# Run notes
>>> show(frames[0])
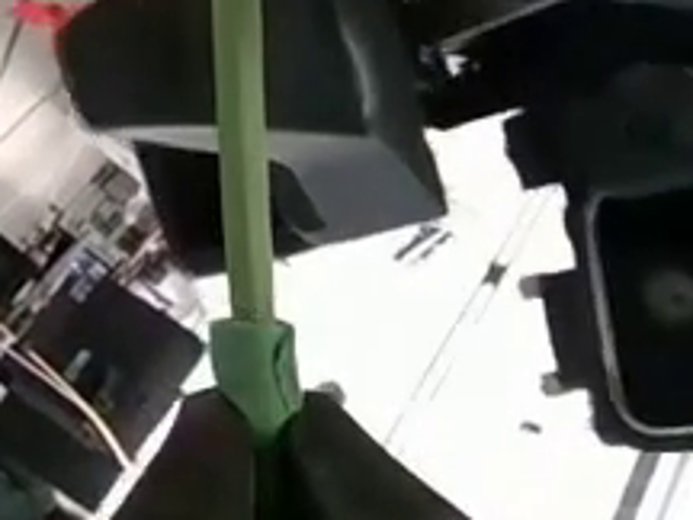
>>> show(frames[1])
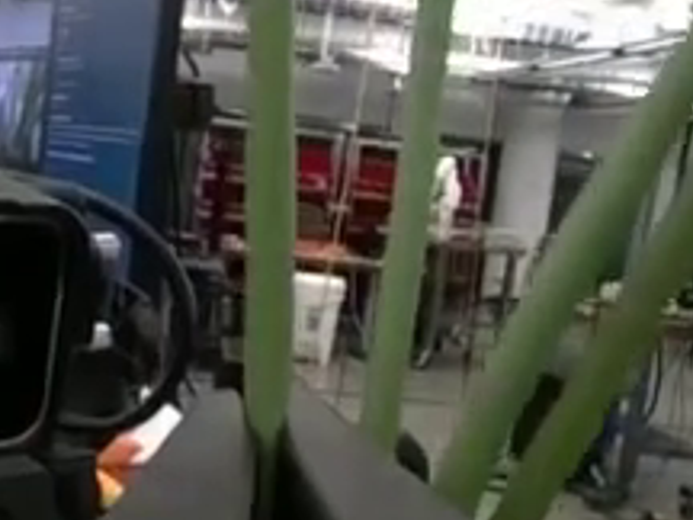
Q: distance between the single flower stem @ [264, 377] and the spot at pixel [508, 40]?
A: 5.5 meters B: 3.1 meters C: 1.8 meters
A: 5.5 meters
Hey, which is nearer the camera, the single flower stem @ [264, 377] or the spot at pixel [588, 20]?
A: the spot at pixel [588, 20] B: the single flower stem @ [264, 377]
B: the single flower stem @ [264, 377]
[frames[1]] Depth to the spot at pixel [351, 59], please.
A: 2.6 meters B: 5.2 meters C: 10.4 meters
B: 5.2 meters
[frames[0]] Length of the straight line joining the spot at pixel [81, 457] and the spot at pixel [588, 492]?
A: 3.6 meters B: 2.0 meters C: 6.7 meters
B: 2.0 meters
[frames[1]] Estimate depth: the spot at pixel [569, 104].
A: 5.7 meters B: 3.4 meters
A: 5.7 meters
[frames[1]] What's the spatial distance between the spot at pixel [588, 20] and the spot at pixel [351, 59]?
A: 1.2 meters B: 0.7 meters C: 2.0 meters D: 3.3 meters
A: 1.2 meters
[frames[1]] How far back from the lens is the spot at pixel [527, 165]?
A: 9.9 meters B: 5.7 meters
B: 5.7 meters
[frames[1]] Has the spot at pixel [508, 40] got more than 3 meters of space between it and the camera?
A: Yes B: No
A: Yes
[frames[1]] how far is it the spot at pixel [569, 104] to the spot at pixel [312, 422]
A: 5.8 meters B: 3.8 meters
A: 5.8 meters
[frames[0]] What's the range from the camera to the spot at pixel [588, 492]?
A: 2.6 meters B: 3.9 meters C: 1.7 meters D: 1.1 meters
B: 3.9 meters
